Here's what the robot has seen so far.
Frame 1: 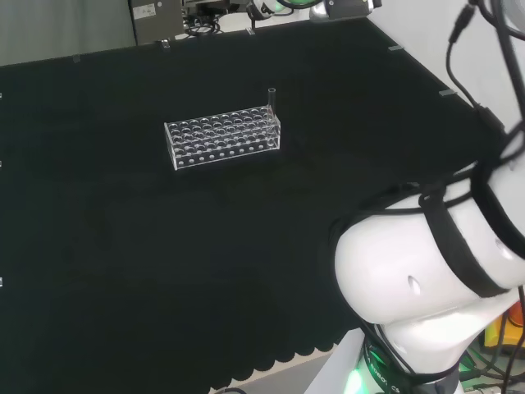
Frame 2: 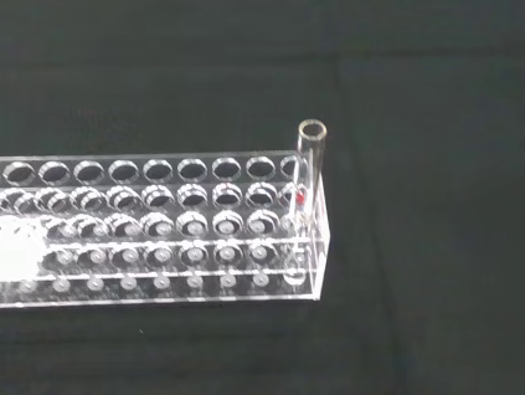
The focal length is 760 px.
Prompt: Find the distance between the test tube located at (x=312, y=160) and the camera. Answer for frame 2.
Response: 46.0 cm.

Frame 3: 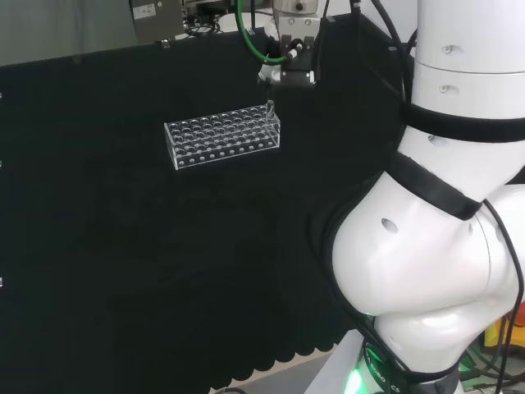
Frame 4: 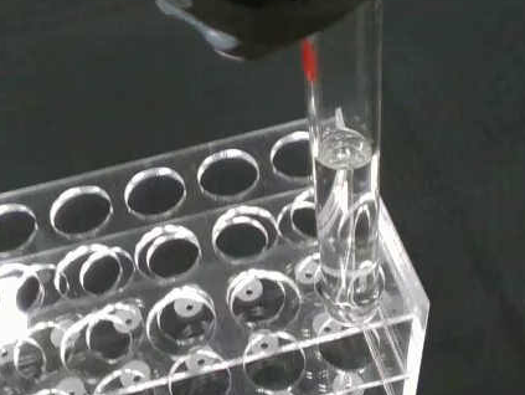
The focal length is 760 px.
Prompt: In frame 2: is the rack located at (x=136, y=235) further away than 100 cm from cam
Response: No.

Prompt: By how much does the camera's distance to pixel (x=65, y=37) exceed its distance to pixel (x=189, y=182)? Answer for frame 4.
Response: 15.7 cm.

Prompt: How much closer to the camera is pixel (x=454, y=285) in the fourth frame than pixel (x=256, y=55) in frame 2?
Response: 43.6 cm.

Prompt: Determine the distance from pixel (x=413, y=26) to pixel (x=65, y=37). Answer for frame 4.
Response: 18.3 cm.

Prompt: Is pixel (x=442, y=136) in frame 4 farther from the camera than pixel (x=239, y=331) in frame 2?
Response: No.

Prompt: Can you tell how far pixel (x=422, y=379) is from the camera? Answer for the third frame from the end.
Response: 50.6 cm.

